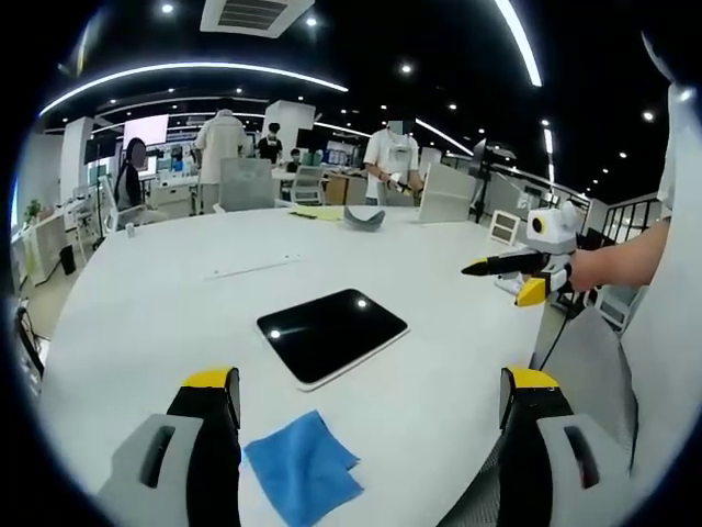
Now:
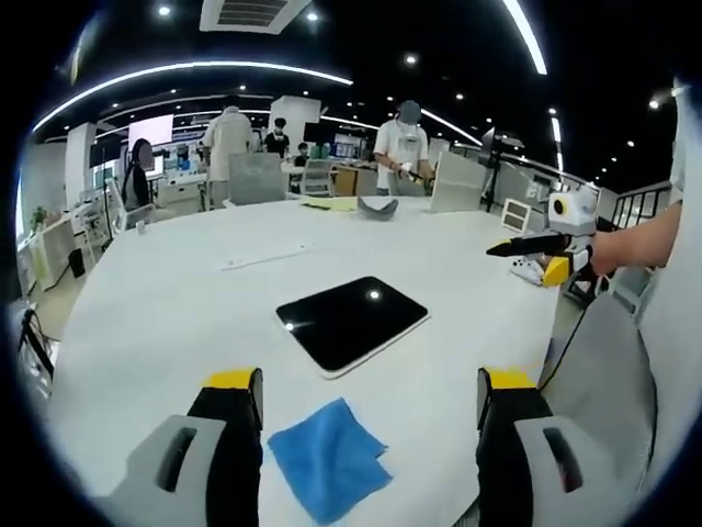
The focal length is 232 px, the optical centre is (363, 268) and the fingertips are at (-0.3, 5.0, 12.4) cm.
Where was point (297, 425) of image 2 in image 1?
[273, 435]
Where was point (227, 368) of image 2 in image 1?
[205, 368]
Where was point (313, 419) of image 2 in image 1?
[288, 430]
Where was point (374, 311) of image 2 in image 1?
[360, 320]
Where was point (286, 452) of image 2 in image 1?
[262, 461]
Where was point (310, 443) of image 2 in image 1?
[285, 453]
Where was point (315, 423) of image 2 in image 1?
[290, 434]
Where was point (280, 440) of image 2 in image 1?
[256, 449]
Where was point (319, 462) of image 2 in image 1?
[294, 473]
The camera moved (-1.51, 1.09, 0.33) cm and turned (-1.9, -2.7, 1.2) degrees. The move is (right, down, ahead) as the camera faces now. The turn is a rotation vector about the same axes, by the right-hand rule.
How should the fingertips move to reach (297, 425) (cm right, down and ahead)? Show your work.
Same point in image 1: (273, 435)
Lens distortion: too large to triangulate
Depth ≈ 19.2 cm
Right of the camera ≈ -6.7 cm
Down from the camera ≈ 16.1 cm
Offset = (right, down, depth) - fingertips = (-6.7, 16.1, 19.2) - (-0.3, 5.0, 12.4) = (-6.4, 11.1, 6.8) cm
Would the fingertips close on that exact spot? no
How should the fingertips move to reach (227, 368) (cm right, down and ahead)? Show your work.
Same point in image 1: (205, 368)
Lens distortion: too large to triangulate
Depth ≈ 24.5 cm
Right of the camera ≈ -17.7 cm
Down from the camera ≈ 13.0 cm
Offset = (right, down, depth) - fingertips = (-17.7, 13.0, 24.5) - (-0.3, 5.0, 12.4) = (-17.4, 8.0, 12.1) cm
Would the fingertips close on that exact spot? no
